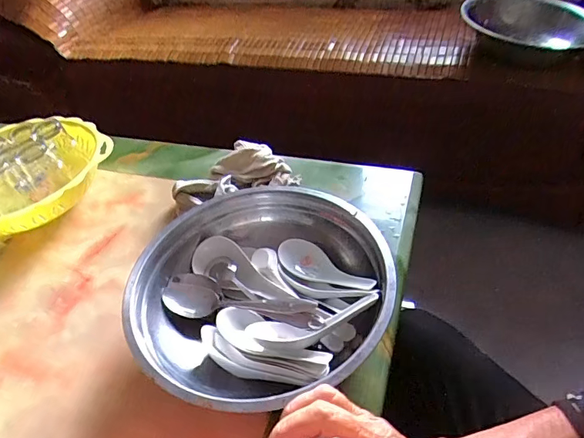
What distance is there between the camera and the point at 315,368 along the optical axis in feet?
1.25

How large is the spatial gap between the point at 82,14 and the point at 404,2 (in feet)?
3.02

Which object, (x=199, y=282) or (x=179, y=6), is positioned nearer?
(x=199, y=282)

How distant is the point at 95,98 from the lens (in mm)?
1327

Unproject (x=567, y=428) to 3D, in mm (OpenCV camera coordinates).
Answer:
(207, 157, 328)

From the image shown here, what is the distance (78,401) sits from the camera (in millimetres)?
432

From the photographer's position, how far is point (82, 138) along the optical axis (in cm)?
67.6

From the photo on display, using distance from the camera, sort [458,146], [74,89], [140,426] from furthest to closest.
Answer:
[74,89] > [458,146] > [140,426]

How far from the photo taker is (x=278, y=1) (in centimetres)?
131.7

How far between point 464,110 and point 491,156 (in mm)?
155

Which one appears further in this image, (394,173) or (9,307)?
(394,173)

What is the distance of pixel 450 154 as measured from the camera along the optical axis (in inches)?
42.56

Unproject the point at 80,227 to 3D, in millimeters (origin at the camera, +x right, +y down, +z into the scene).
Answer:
(-296, 11, 610)

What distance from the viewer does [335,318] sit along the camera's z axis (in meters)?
0.42

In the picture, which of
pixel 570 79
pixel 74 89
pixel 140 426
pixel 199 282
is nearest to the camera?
pixel 140 426

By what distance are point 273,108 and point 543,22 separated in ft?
2.23

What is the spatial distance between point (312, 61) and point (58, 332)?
791 millimetres

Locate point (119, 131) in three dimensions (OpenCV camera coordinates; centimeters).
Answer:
(-58.1, -29.5, 147.2)

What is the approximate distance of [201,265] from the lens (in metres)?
0.51

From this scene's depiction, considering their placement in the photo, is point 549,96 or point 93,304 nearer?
point 93,304

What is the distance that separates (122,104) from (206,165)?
2.644 ft

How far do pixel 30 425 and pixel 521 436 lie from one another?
1.429 feet

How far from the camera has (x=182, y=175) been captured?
663 mm
